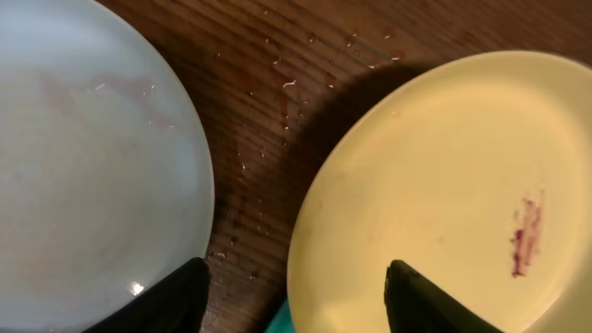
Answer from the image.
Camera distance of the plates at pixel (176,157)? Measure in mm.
154
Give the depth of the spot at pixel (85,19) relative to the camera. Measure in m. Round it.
0.14
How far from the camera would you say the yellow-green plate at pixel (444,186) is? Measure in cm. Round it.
16
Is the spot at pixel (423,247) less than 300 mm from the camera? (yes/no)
Yes
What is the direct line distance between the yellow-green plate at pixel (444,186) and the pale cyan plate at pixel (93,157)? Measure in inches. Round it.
7
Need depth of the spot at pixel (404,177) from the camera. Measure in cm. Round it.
15
